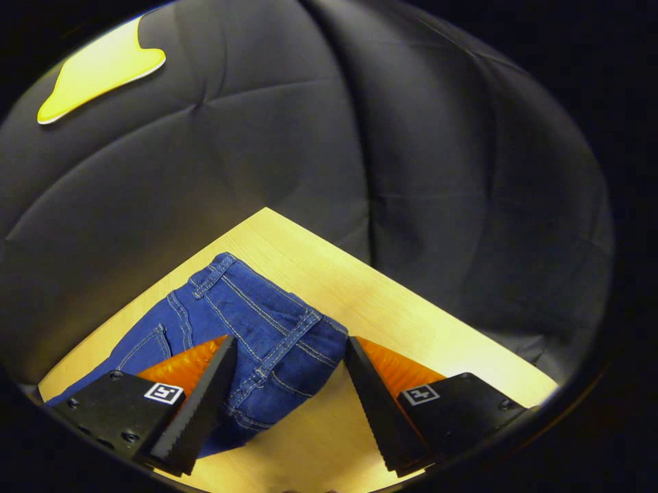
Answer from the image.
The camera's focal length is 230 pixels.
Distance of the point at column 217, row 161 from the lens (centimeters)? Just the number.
23.0

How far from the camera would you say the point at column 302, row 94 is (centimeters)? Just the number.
25.0

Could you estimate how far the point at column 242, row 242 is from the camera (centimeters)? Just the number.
28.3

